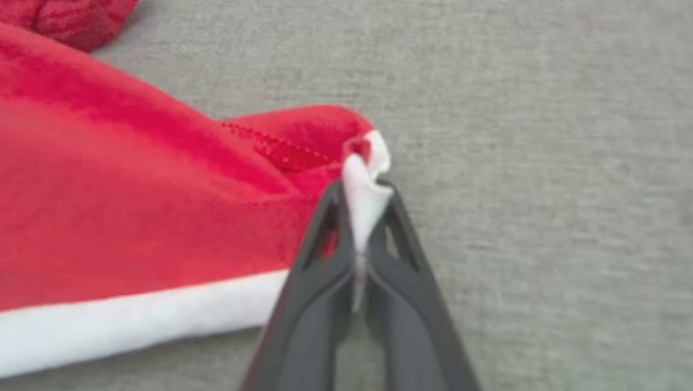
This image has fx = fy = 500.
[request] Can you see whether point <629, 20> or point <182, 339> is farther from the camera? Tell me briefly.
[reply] My answer is point <629, 20>.
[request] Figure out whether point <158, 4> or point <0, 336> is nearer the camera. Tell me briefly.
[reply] Point <0, 336> is nearer.
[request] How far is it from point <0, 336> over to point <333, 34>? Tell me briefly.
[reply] My estimate is 11.6 cm.
